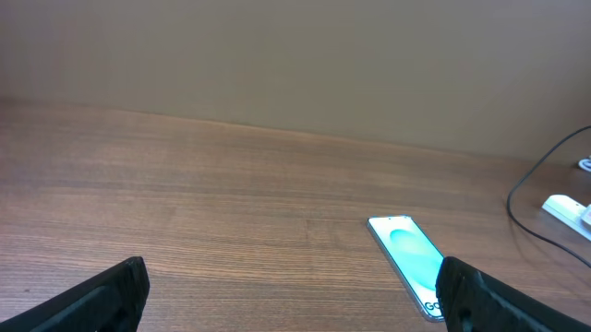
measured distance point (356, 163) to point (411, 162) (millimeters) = 125
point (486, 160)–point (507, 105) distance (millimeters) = 126
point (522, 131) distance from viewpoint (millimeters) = 681
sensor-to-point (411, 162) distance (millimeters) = 597
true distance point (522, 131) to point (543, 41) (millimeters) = 197
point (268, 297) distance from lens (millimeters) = 282
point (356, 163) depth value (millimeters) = 554
